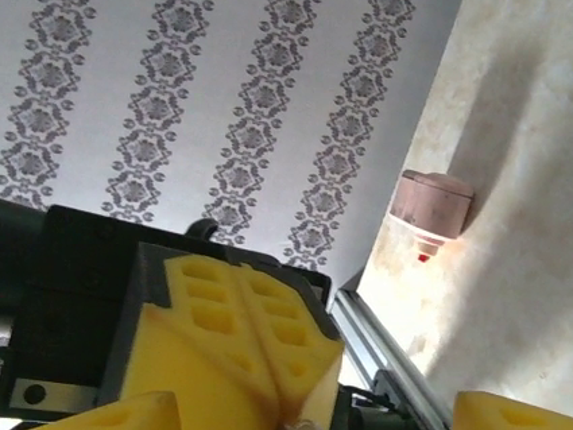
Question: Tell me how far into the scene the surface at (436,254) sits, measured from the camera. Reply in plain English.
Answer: The surface at (436,254) sits about 573 millimetres away.

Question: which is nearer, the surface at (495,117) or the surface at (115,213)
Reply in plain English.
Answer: I'd say the surface at (495,117).

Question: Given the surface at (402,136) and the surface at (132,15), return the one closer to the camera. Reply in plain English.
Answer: Going with the surface at (132,15).

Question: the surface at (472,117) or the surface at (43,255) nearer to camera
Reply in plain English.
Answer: The surface at (43,255).

